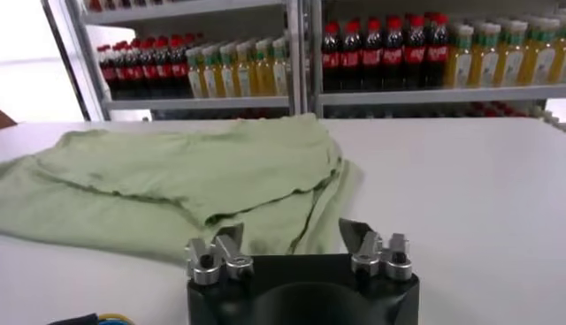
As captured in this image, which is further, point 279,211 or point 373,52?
point 373,52

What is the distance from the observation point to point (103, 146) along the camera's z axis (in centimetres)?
56.4

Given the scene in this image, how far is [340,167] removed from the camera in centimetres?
40.2

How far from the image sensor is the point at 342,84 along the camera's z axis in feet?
3.59

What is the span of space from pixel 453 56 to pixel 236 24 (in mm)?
936

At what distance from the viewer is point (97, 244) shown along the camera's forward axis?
0.30m

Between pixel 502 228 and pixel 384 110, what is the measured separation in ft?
3.38

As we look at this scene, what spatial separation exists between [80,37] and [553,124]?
258.8 centimetres

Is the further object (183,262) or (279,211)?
(279,211)

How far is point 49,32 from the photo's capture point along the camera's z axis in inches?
79.64

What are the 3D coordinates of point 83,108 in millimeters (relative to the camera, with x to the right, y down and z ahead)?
(-891, -255, 1279)

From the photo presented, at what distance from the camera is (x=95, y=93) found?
2.08 meters

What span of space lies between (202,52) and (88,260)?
104.0 cm

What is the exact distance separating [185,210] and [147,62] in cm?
110.5

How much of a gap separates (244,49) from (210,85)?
20.3 centimetres

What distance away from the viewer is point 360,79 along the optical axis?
1.07 m

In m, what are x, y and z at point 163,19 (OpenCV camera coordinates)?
(-0.607, -0.723, 1.439)

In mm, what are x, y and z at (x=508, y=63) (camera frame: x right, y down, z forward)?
(711, -330, 930)

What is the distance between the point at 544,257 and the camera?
0.24 metres

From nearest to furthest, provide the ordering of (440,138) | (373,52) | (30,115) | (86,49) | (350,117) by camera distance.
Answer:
1. (440,138)
2. (373,52)
3. (350,117)
4. (86,49)
5. (30,115)

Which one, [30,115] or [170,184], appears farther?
[30,115]

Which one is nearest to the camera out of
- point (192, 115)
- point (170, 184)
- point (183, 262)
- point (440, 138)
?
point (183, 262)

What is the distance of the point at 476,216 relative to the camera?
0.967 ft
